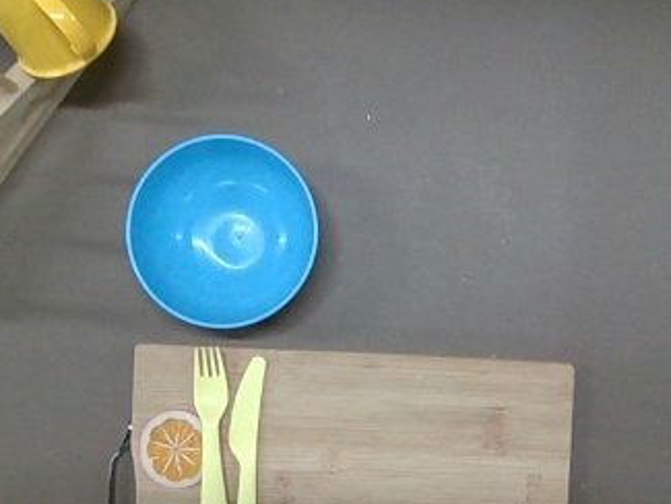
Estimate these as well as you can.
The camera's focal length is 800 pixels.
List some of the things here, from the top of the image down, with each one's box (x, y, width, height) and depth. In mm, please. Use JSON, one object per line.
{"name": "blue bowl", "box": [126, 134, 192, 194], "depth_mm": 589}
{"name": "orange slice", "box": [140, 411, 62, 79], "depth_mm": 592}

